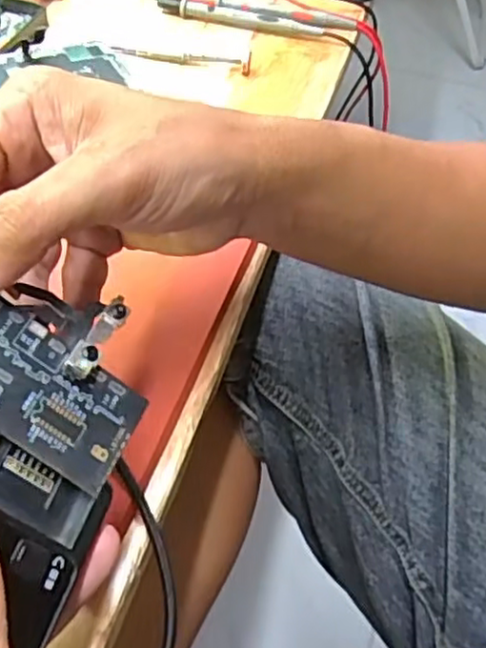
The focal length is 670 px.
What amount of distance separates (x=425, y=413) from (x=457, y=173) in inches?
6.63

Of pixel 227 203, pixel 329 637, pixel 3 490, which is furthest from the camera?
pixel 329 637

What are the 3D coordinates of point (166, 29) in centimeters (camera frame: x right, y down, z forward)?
(-6.0, -23.2, 50.0)

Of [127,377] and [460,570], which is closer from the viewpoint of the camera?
[127,377]

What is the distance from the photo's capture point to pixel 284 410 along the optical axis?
1.313 ft

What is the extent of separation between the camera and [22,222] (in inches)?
7.39

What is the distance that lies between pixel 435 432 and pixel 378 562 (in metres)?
0.09

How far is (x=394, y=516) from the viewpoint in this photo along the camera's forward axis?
41.3 centimetres

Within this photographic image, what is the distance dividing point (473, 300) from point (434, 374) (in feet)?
0.27

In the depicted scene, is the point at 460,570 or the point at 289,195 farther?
the point at 460,570

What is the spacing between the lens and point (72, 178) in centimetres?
19.2

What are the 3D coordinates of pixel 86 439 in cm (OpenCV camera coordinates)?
(-4.8, 3.5, 20.9)

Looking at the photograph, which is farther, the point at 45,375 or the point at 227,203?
the point at 227,203

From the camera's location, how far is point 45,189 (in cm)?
19.2

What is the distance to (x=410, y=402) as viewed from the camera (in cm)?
41.1

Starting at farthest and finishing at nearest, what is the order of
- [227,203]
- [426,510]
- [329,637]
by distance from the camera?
[329,637] → [426,510] → [227,203]

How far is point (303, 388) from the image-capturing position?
0.40 metres

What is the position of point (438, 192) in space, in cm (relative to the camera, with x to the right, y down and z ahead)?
(8.3, -5.6, 28.6)

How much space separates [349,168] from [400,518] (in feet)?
0.77

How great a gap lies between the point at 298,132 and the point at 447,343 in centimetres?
22.9

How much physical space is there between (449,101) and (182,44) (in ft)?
4.68

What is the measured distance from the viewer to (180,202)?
0.21 metres

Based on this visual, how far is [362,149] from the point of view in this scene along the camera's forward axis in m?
0.26
